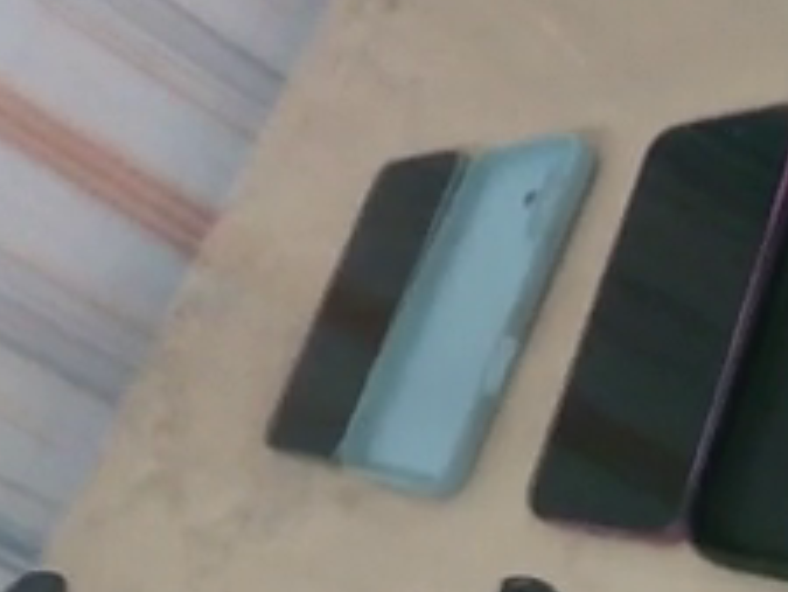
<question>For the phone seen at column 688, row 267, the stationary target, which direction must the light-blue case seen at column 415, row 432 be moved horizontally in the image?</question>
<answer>right</answer>
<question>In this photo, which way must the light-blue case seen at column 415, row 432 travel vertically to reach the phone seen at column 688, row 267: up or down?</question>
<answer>up</answer>
